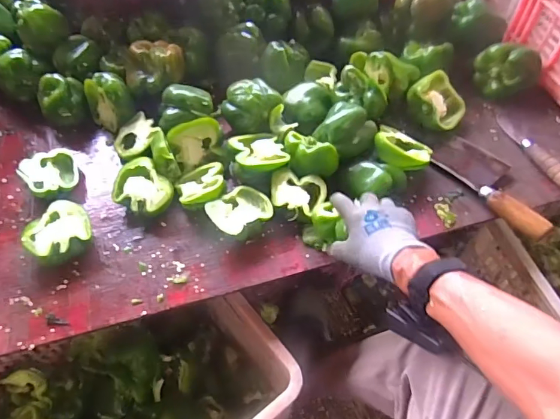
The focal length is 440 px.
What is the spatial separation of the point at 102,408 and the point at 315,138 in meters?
0.565

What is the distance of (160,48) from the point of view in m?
0.737

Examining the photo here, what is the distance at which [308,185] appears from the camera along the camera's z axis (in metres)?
0.661

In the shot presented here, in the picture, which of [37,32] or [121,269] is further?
[37,32]

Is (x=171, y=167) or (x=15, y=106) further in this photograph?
(x=15, y=106)

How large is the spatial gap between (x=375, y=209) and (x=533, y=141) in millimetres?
350

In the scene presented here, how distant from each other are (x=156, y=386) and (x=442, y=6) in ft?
2.670

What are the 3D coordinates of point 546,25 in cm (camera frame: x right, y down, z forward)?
(44.2, -30.9, 78.8)

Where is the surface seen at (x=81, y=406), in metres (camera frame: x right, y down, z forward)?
(-0.325, 0.320, 0.694)

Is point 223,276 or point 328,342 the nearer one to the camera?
point 223,276

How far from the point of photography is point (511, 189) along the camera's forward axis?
0.721 metres

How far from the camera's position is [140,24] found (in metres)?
0.838

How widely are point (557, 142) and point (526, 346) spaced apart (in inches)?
20.09

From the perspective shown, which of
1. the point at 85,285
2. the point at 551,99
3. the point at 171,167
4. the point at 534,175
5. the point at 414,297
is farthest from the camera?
the point at 551,99

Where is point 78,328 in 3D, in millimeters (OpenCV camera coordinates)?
(-257, 152, 544)

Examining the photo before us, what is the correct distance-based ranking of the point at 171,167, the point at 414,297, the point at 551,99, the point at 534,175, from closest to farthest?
the point at 414,297 → the point at 171,167 → the point at 534,175 → the point at 551,99

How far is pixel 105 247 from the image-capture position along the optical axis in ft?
2.018

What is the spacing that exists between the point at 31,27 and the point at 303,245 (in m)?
0.610

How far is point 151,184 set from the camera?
2.095ft

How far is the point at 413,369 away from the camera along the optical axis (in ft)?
1.703

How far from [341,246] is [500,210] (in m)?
0.259

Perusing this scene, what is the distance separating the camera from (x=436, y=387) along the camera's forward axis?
490mm

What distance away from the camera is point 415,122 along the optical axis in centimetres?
78.9
